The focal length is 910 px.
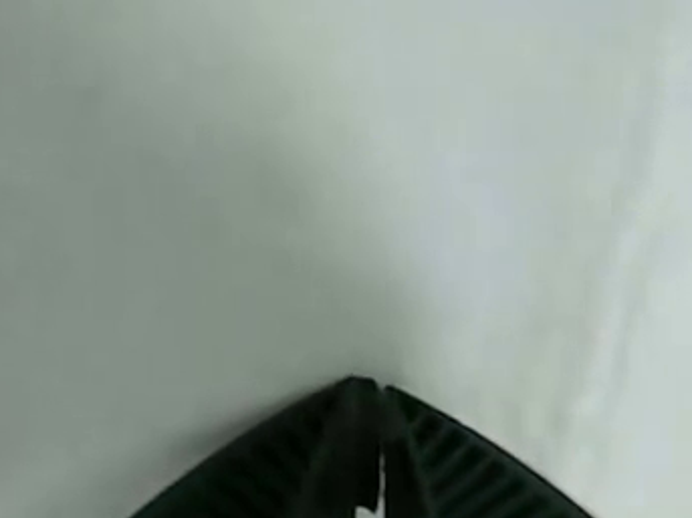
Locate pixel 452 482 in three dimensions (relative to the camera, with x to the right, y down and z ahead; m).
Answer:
(0.012, 0.026, 0.103)

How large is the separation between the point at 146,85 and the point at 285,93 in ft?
0.052

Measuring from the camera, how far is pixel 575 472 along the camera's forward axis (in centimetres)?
12.3

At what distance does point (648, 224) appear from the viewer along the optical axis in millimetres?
114

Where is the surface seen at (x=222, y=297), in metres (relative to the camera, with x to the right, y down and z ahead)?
(-0.015, 0.005, 0.116)

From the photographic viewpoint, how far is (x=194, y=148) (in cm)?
11.1

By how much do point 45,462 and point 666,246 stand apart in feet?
0.279

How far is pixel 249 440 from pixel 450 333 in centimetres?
2.9

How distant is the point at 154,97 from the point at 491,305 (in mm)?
48

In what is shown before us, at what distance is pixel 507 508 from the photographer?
0.099 metres

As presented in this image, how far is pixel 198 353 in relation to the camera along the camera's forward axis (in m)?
0.118

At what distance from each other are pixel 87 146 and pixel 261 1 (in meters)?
0.026

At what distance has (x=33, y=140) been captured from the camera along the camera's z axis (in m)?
0.110

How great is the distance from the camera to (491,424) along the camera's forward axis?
12.1cm

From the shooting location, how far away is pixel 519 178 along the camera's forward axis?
112 millimetres

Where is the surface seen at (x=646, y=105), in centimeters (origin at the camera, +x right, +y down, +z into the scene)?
(3.7, -1.9, 11.0)

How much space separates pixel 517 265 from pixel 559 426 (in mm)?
24

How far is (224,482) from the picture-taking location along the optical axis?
0.343 feet
